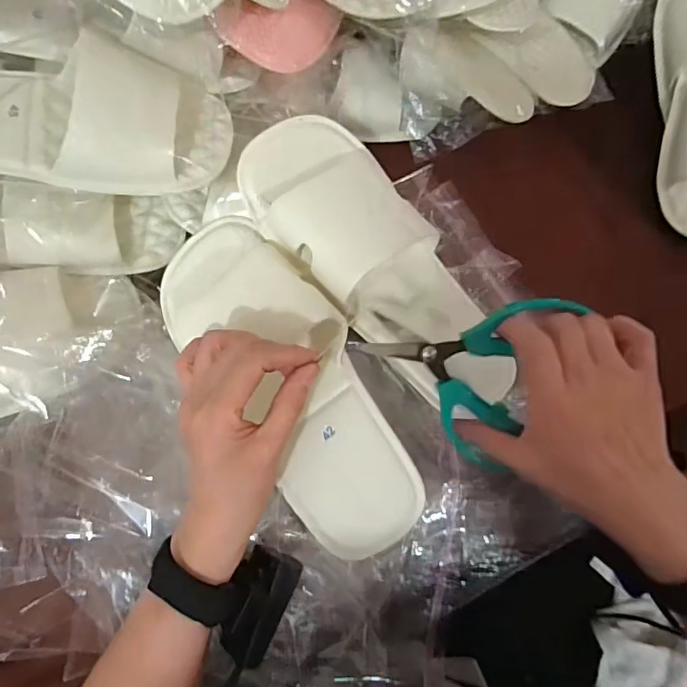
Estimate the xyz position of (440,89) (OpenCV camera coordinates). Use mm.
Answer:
(84, -228, 481)

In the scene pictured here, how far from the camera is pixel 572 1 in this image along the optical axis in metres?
0.607

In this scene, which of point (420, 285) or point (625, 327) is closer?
point (625, 327)

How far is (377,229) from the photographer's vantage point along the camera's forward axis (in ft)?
1.252

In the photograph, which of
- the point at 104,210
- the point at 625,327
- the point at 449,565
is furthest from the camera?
the point at 104,210

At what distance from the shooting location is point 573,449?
12.00 inches

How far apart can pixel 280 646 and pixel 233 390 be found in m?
0.196

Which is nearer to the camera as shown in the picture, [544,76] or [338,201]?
[338,201]

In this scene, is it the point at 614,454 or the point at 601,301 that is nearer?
the point at 614,454

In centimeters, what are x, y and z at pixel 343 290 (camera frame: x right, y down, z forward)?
(-0.3, -3.6, 36.2)

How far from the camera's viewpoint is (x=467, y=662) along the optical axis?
0.473 m

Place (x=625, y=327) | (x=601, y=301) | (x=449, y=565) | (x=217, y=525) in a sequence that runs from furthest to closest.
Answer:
(x=601, y=301) > (x=449, y=565) > (x=625, y=327) > (x=217, y=525)

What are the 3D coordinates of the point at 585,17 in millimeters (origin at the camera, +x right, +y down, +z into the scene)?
(258, -351, 602)

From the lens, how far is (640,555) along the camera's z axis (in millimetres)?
307

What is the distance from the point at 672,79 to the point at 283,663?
0.643 meters

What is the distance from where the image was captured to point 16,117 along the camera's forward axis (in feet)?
1.128

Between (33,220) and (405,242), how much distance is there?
29.3 cm

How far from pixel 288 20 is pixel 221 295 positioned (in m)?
0.242

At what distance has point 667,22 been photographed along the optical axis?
1.889ft

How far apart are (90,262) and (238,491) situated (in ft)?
0.828

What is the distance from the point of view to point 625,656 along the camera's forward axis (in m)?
0.622

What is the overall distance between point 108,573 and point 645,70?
2.335 feet

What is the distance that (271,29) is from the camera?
0.414 m
